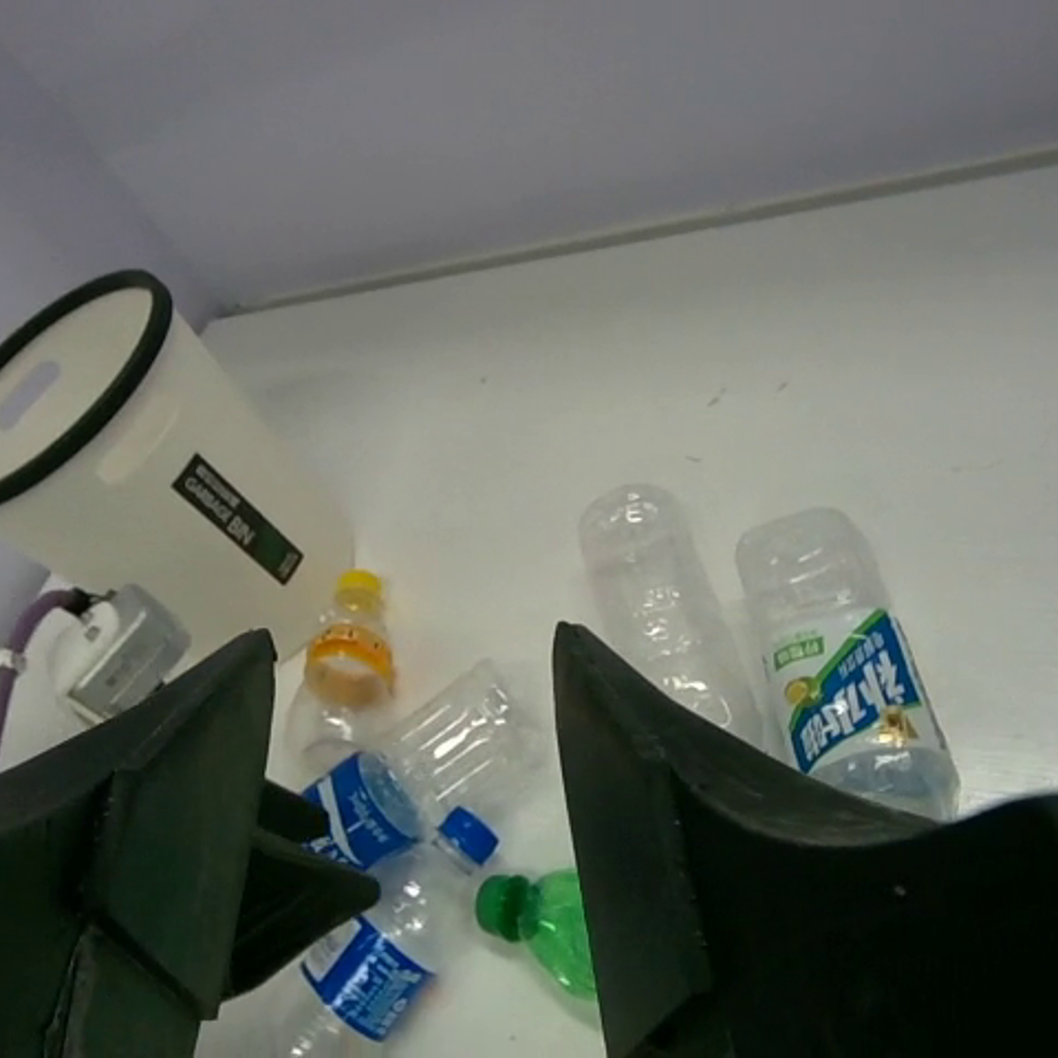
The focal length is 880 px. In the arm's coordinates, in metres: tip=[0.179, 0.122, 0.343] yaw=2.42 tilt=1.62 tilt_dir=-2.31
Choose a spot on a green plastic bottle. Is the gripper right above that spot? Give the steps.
Green plastic bottle: pixel (538, 913)
Spot straight below the gripper: (796, 1047)
Offset right in the image ≈ -0.100 m
Offset up in the image ≈ 0.064 m
Image right, in the arm's axes = (cos(yaw), sin(yaw)) = (cos(2.42), sin(2.42)) = (-0.751, 0.661)
Image up, in the arm's axes = (-sin(yaw), cos(yaw)) = (-0.661, -0.751)
Move = offset right × image right + offset up × image up = -0.100 × (-0.751, 0.661) + 0.064 × (-0.661, -0.751) = (0.033, -0.114) m
New position = tip + move = (0.179, 0.122) + (0.033, -0.114) = (0.212, 0.008) m
Distance to move = √(0.033² + (-0.114)²) = 0.119 m
Lined up (within 0.02 m)? 0.119 ≥ 0.02, so no
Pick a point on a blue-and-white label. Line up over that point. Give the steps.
Blue-and-white label: pixel (358, 970)
Spot straight below the gripper: (796, 1047)
Offset right in the image ≈ -0.182 m
Offset up in the image ≈ 0.042 m
Image right, in the arm's axes = (cos(yaw), sin(yaw)) = (cos(2.42), sin(2.42)) = (-0.751, 0.661)
Image up, in the arm's axes = (-sin(yaw), cos(yaw)) = (-0.661, -0.751)
Move = offset right × image right + offset up × image up = -0.182 × (-0.751, 0.661) + 0.042 × (-0.661, -0.751) = (0.109, -0.152) m
New position = tip + move = (0.179, 0.122) + (0.109, -0.152) = (0.288, -0.030) m
Distance to move = √(0.109² + (-0.152)²) = 0.187 m
Lined up before the move (within 0.02 m)? 0.187 ≥ 0.02, so no
